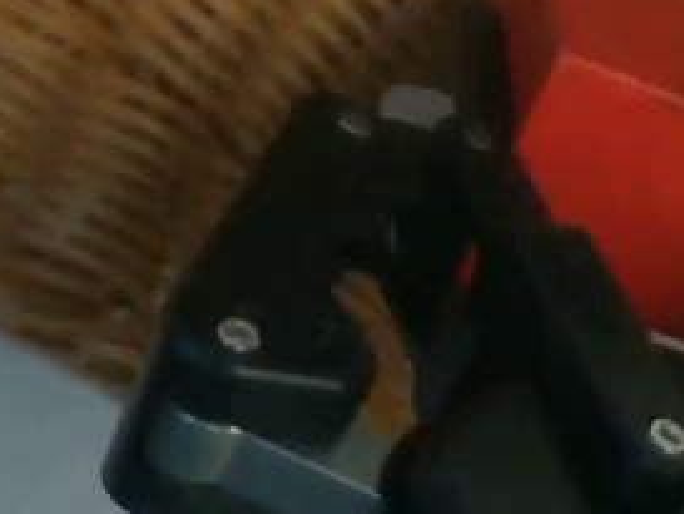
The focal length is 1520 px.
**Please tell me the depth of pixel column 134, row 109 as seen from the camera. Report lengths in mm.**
Maybe 285 millimetres.

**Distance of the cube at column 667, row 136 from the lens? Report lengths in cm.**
It's 20.8 centimetres away.

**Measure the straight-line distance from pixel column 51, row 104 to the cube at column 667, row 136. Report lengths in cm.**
My estimate is 11.8 centimetres.

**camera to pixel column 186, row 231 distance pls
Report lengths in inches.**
Estimated at 11.1 inches.

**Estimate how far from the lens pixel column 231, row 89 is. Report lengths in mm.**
Maybe 288 millimetres.

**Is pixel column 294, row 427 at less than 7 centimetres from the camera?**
No.

